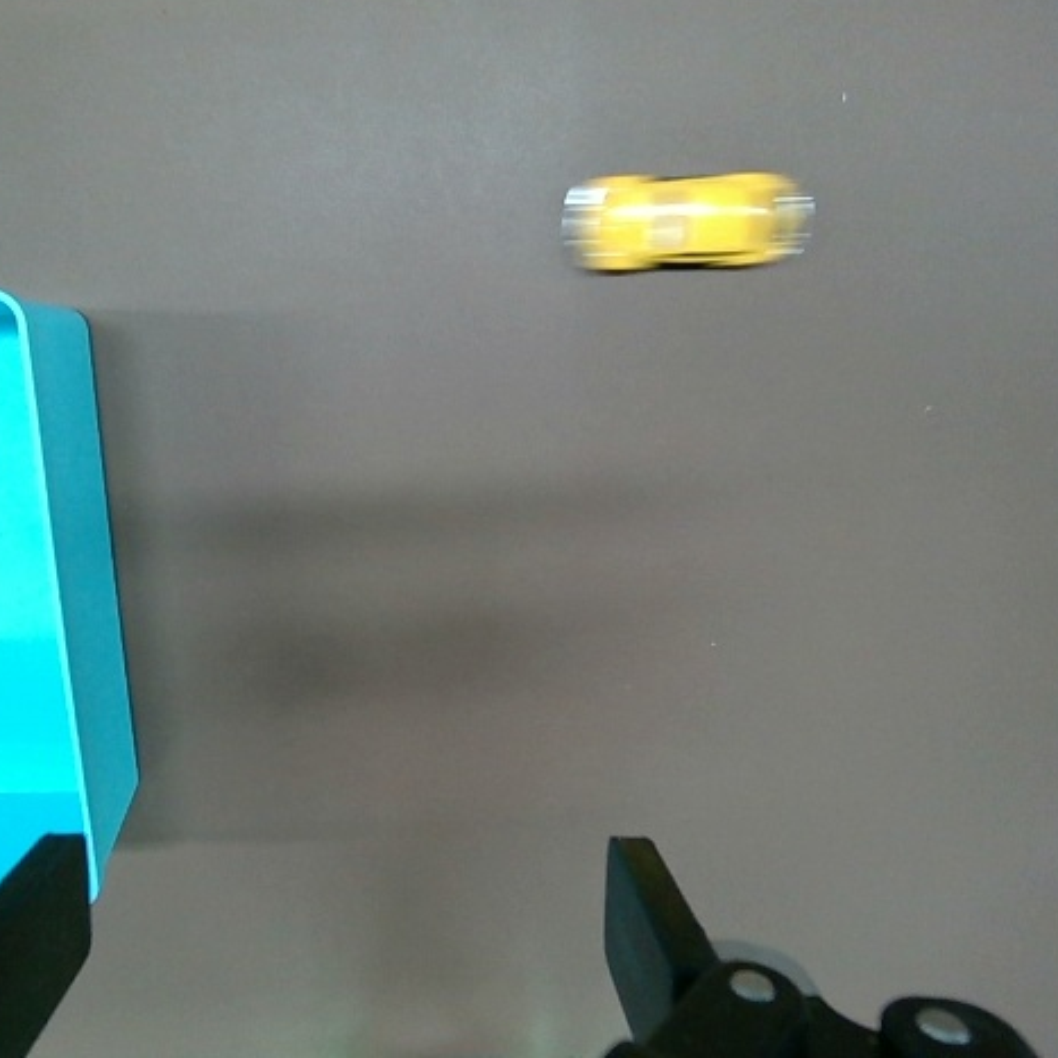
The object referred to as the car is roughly 13 centimetres long.
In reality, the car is 5 centimetres wide.
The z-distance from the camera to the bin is 46 centimetres.
